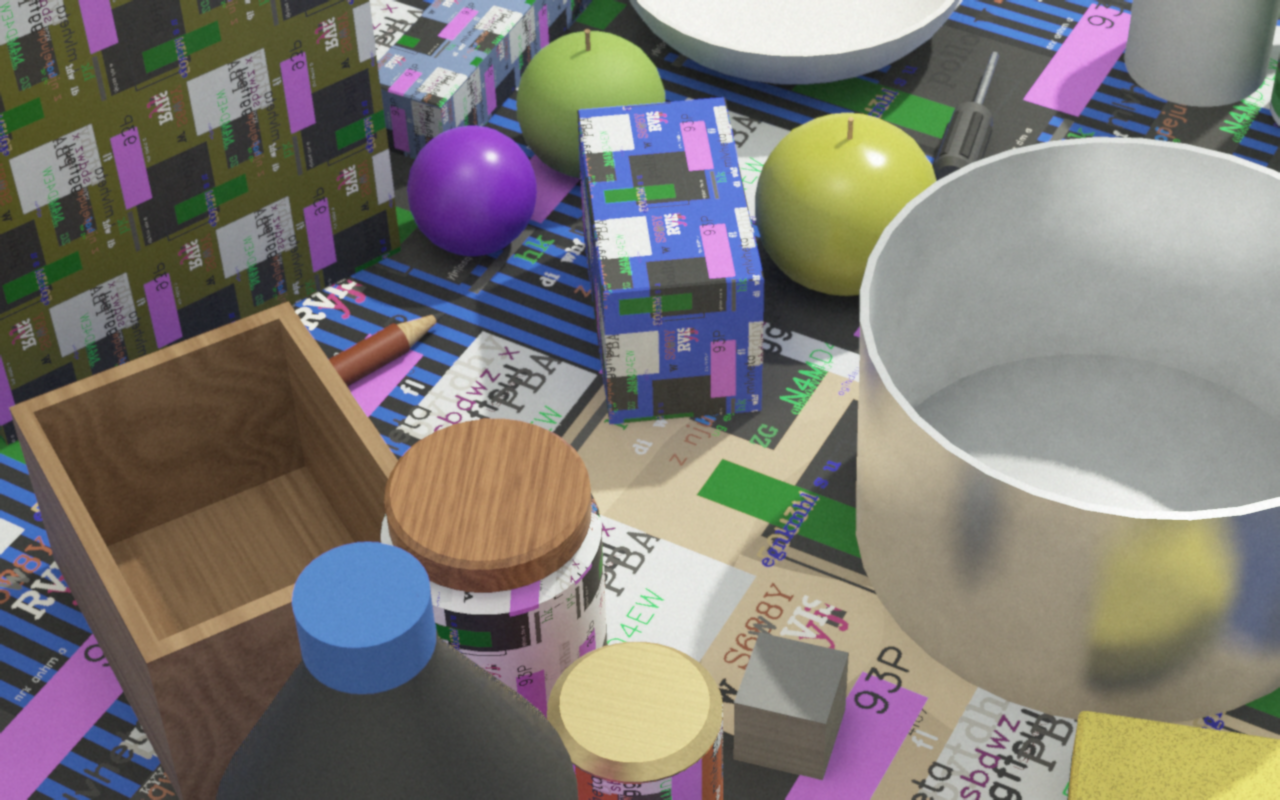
> Measured from the camera, is the screwdriver seen at [966, 131] farther than the cube seen at [790, 705]? Answer yes or no.
yes
> Find the real distance, not the image one, between the bin seen at [203, 520] and the ball seen at [472, 190]. Roughly is fine. Answer in a sentence.
The segment joining the bin seen at [203, 520] and the ball seen at [472, 190] has a length of 19 centimeters.
> Say the depth of pixel [268, 150]. Roughly is fine. Answer in a sentence.
Pixel [268, 150] appears at a camera distance of 99 centimeters.
> the ball seen at [472, 190] vs pixel [1058, 726], which is further away
Answer in a sentence.
Measured from the camera, the farther of the ball seen at [472, 190] and pixel [1058, 726] is the ball seen at [472, 190].
> Figure out whether pixel [207, 81] or pixel [755, 27] is nearer the camera. Answer in a sentence.
Checking pixel [755, 27] against pixel [207, 81], the one with less depth is pixel [207, 81].
> distance camera pixel [1091, 286]
Roughly is fine. Answer in a sentence.
The camera is separated from pixel [1091, 286] by 98 centimeters.
> From this vantage point, how far off is pixel [299, 176]? Roughly is fine. Answer in a sentence.
The camera is separated from pixel [299, 176] by 101 centimeters.
